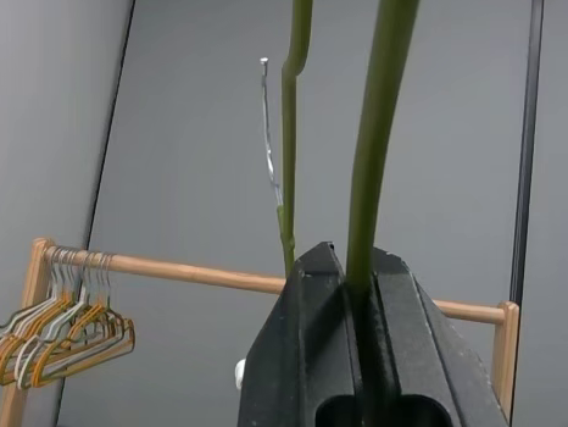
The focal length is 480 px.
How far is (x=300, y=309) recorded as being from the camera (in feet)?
0.235

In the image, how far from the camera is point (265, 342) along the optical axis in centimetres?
7.1

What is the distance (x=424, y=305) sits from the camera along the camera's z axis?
0.239 ft

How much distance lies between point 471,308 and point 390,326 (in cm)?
67.5

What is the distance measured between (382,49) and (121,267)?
2.410 ft

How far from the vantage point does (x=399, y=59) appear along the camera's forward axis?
62 mm

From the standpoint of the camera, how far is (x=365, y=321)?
7.5 cm

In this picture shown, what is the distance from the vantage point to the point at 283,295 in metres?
0.079

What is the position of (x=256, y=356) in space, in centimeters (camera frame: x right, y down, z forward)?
(-0.4, 2.1, 6.9)

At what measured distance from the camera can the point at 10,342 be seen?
24.64 inches

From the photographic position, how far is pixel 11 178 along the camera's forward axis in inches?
39.99

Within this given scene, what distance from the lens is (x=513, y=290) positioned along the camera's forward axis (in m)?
1.137

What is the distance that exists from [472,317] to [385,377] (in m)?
0.680

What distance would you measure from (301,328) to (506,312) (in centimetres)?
68.9

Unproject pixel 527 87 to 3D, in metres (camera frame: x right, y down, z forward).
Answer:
(0.610, -0.318, 1.194)

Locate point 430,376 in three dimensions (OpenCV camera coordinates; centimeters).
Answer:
(1.9, 2.2, 6.2)
